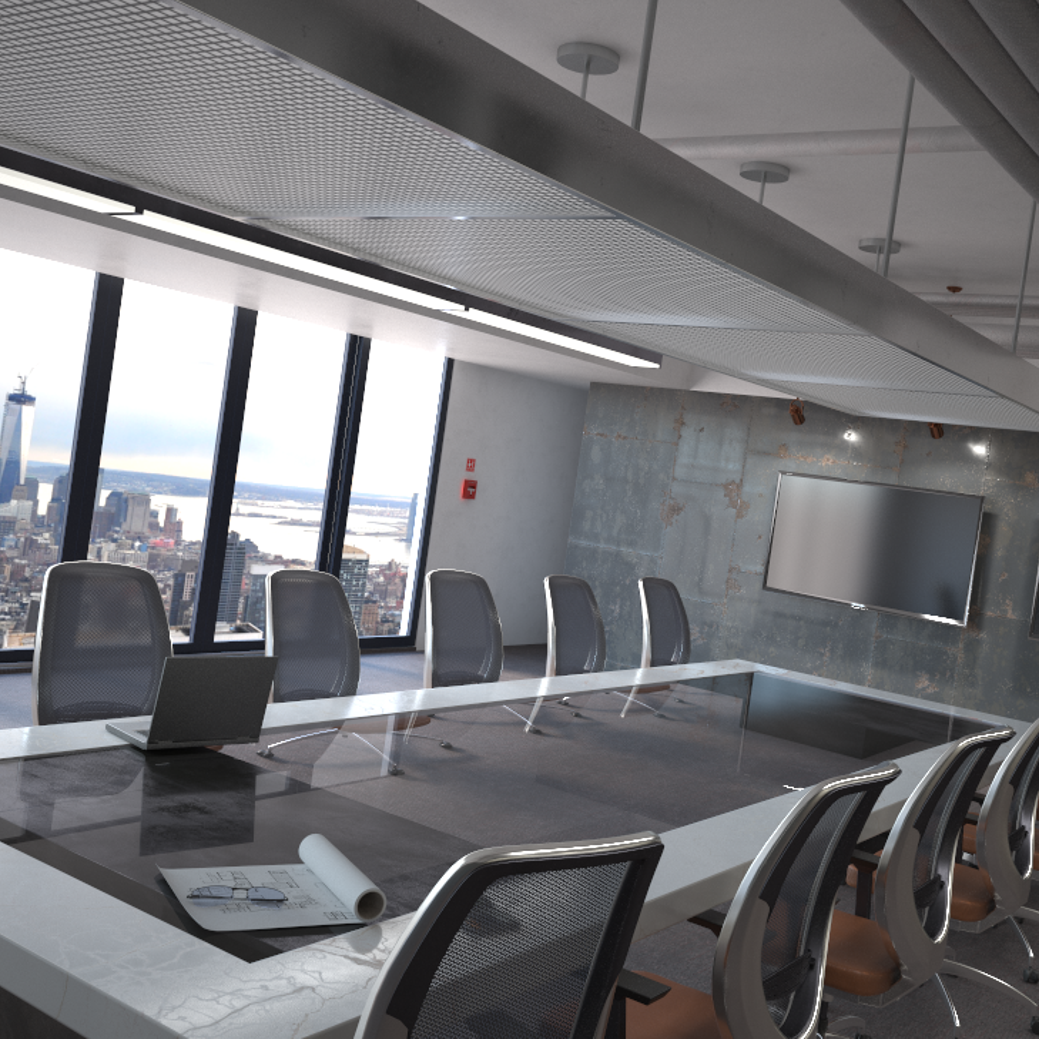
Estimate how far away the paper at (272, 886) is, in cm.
259.8
